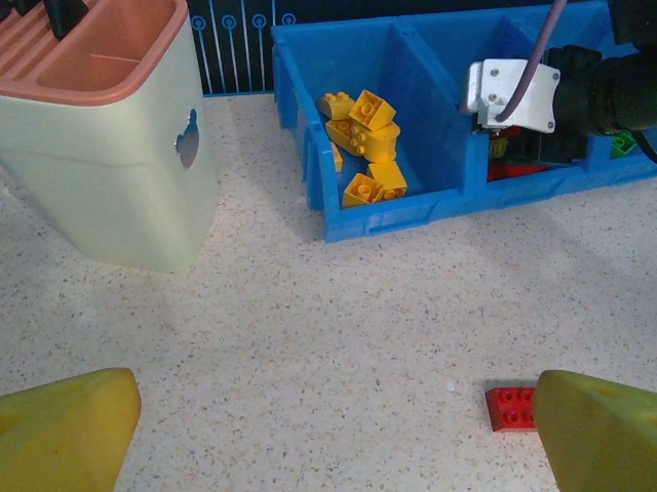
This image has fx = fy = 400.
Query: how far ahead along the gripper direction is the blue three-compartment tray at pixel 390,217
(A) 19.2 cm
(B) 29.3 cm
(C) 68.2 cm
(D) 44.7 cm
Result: (B) 29.3 cm
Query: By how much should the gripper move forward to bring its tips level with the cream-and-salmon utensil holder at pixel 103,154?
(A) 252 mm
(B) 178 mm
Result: (B) 178 mm
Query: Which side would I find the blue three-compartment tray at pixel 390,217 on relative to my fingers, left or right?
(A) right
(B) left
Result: (A) right
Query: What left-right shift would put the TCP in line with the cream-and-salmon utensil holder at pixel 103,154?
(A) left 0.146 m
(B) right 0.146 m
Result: (A) left 0.146 m
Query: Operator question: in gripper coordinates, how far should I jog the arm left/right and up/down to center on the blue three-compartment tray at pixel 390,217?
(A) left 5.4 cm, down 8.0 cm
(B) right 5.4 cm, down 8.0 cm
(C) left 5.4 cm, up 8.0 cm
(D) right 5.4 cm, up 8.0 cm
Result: (B) right 5.4 cm, down 8.0 cm
